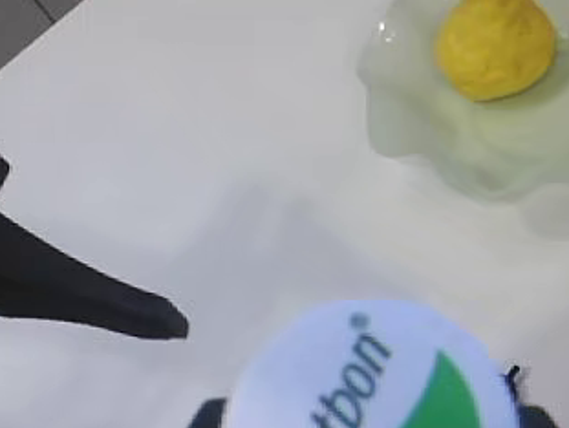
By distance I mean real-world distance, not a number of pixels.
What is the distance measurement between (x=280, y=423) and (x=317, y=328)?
0.012 m

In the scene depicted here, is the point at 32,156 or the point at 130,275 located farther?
the point at 32,156

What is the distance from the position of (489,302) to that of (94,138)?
36.3 centimetres

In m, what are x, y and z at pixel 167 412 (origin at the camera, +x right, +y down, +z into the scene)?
(-0.070, 0.119, 0.547)

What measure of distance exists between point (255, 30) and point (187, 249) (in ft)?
0.687

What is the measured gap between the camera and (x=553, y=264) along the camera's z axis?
50.3 cm

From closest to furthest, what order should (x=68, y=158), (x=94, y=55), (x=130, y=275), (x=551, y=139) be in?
(x=551, y=139) < (x=130, y=275) < (x=68, y=158) < (x=94, y=55)

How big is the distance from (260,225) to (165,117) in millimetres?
151

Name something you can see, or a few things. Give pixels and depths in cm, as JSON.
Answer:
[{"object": "plate", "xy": [555, 70], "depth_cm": 58.6}]

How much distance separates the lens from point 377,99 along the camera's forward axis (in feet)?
1.829

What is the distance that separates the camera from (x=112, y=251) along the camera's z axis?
0.644 metres

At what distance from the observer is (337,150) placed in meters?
0.620

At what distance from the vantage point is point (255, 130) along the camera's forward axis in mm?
662

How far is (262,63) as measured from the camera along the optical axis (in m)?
0.704

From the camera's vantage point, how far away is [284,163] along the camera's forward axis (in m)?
0.632

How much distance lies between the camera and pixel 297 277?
0.568 m

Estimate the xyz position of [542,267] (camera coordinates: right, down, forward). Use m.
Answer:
(0.148, 0.031, 0.504)
